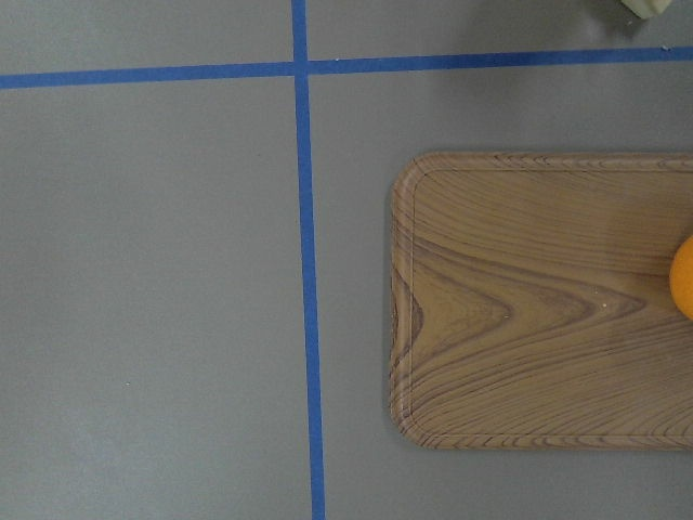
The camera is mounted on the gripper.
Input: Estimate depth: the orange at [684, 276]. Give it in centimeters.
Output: 32.5 centimeters
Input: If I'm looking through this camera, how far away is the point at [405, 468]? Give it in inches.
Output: 15.3 inches
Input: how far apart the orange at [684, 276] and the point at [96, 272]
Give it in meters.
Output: 0.414 meters
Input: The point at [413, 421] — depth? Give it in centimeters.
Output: 37.2 centimeters
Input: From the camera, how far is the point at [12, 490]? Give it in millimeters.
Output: 397 millimeters
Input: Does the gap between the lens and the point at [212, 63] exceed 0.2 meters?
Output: yes
